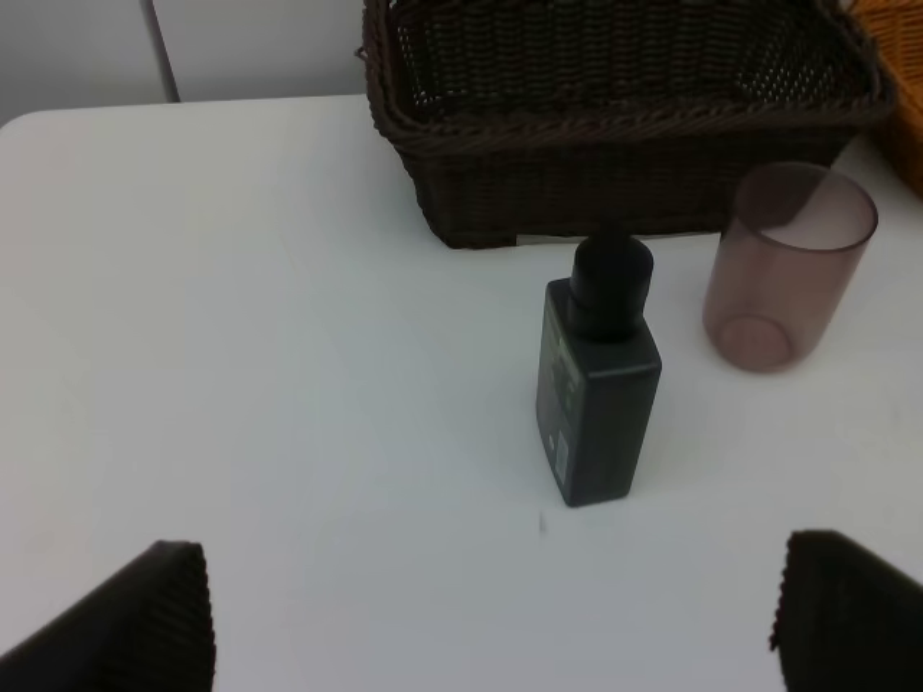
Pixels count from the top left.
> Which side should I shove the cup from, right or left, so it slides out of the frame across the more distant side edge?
Right
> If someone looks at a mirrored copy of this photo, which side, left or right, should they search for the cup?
Left
